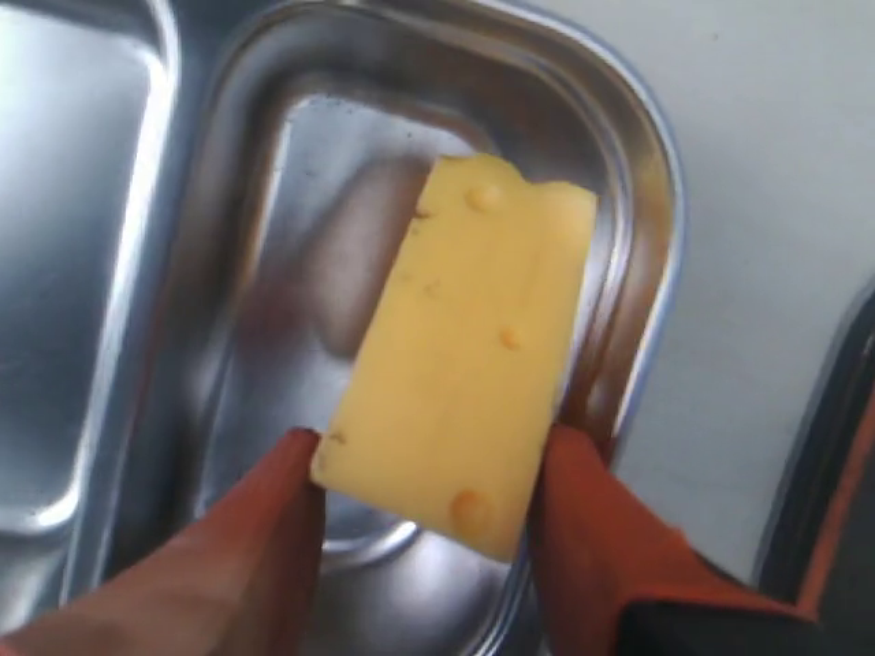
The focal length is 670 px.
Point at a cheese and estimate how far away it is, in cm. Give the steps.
Position in the image: (435, 436)
Edge pixels: (378, 308), (560, 382)
Apparent size = √((560 − 378)² + (382 − 308)²) = 196 px
Physical size ≈ 3.0 cm
Distance from the camera = focal length × physical size / apparent size = 670 × 3.0 / 196 = 10.3 cm
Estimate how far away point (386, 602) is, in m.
0.07
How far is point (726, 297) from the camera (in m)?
0.19
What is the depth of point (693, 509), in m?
0.21
